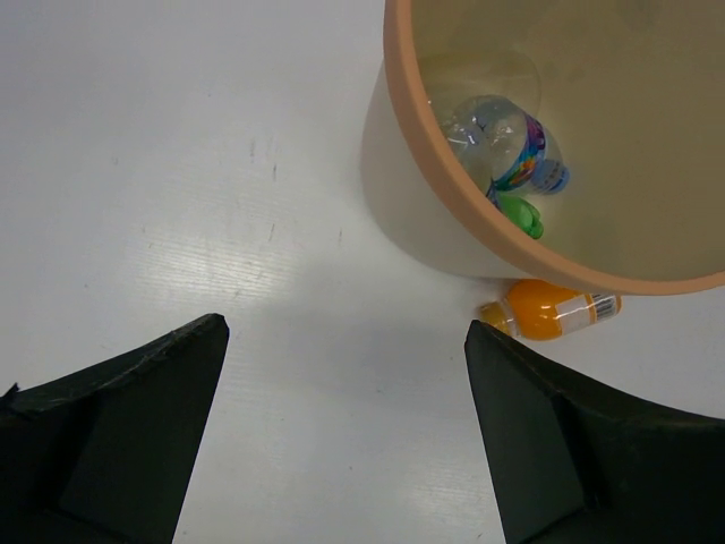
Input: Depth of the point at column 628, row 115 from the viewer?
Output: It's roughly 33.7 cm from the lens.
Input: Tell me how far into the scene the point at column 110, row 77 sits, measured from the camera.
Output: 39.6 cm or so.
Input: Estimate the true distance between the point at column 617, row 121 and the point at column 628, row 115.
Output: Close to 1.1 cm.
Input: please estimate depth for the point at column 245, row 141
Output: 41.3 cm.
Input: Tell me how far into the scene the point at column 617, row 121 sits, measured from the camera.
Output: It's about 34.8 cm away.
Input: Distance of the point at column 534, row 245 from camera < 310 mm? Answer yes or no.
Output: yes
